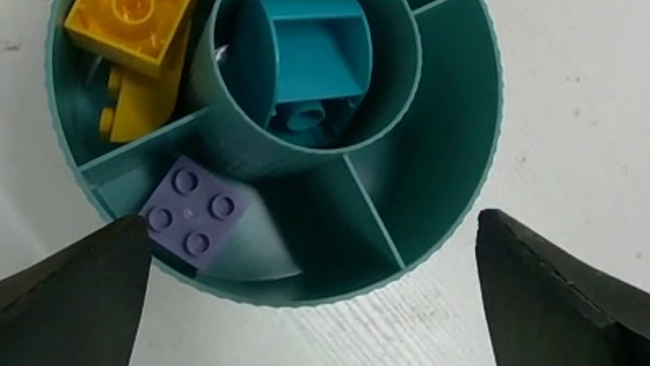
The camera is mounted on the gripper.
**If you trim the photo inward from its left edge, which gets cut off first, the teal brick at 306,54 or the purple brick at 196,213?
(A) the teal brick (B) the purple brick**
(B)

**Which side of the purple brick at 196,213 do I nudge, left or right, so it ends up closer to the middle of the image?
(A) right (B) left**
(B)

